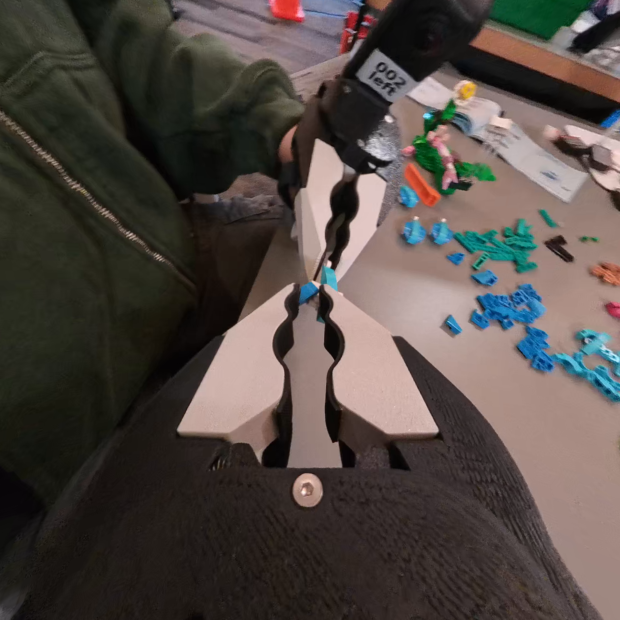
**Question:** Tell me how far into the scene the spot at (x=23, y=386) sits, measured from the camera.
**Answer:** 12.6 centimeters.

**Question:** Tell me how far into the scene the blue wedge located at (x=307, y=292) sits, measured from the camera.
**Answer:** 15.8 centimeters.

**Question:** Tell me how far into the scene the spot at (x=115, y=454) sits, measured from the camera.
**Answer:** 6.0 centimeters.

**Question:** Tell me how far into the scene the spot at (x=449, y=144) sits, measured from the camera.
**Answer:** 43.3 centimeters.

